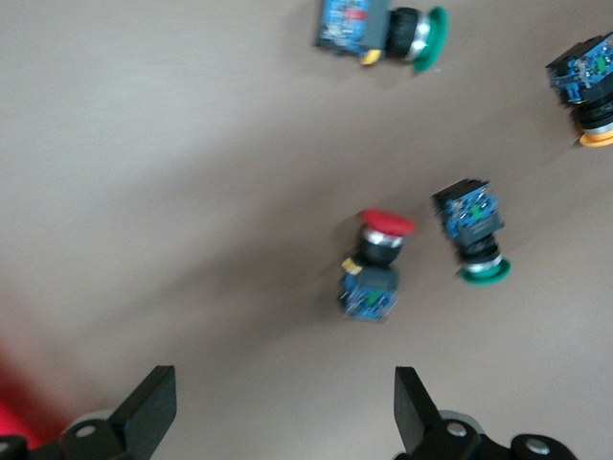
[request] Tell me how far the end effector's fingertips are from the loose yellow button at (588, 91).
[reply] 29.5 centimeters.
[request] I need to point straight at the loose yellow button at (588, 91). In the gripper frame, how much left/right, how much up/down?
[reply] 21.7 centimeters right; 15.8 centimeters up.
